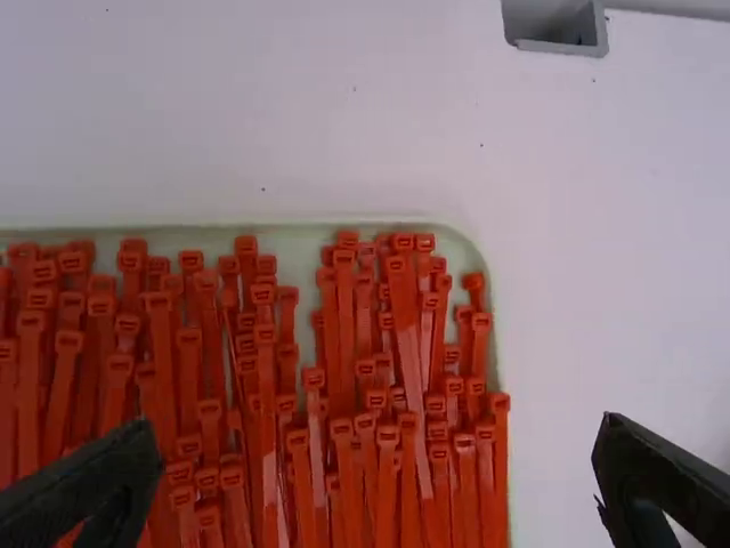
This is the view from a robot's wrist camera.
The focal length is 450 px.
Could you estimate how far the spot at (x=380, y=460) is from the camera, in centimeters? 18.9 centimeters
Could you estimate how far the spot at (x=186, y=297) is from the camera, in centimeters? 18.6 centimeters
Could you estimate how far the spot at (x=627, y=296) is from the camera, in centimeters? 24.7 centimeters
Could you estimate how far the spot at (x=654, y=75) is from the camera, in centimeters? 26.8 centimeters
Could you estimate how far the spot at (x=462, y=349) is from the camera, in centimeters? 21.5 centimeters
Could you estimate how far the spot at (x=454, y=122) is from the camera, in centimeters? 23.3 centimeters
